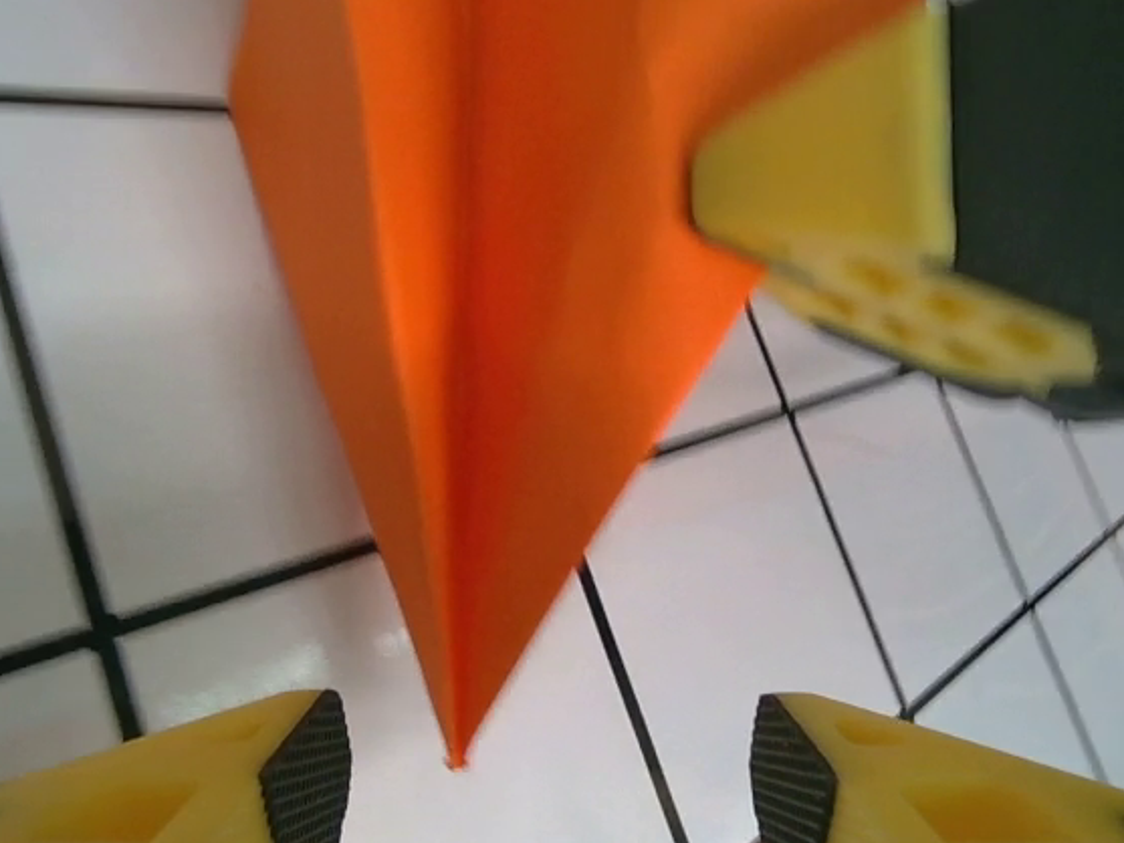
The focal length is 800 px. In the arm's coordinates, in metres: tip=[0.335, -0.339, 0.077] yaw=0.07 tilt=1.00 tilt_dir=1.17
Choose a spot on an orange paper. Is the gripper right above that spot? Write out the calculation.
Orange paper: pixel (473, 126)
Where the gripper would land: (333, 740)
Error right in the picture ≈ -0.004 m
Error up in the picture ≈ 0.105 m
Picture right, in the arm's axes = (cos(yaw), sin(yaw)) = (cos(0.07), sin(0.07)) = (0.998, 0.070)
Picture up, in the arm's axes = (-sin(yaw), cos(yaw)) = (-0.070, 0.998)
Move = error right × picture right + error up × picture up = -0.004 × (0.998, 0.070) + 0.105 × (-0.070, 0.998) = (-0.011, 0.105) m
New position = tip + move = (0.335, -0.339) + (-0.011, 0.105) = (0.324, -0.234) m
Distance to move = √((-0.011)² + 0.105²) = 0.106 m
Lined up (within 0.02 m)? 0.106 ≥ 0.02, so no
